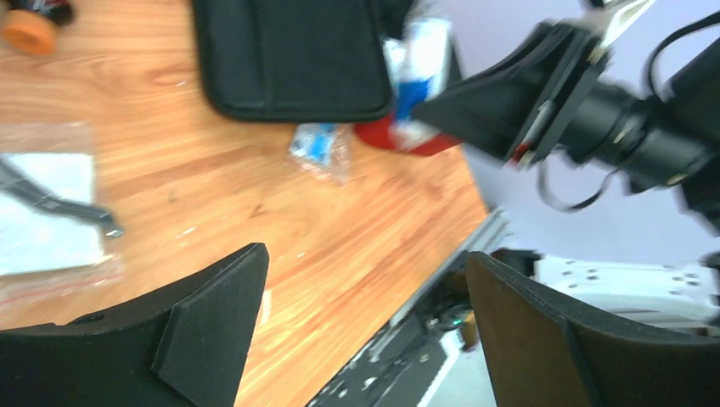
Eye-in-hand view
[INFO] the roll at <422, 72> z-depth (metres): 0.27
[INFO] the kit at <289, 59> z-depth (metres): 0.41
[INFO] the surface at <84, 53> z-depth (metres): 0.31
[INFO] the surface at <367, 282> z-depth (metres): 0.48
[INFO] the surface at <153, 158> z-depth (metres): 0.33
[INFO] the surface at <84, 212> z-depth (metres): 0.28
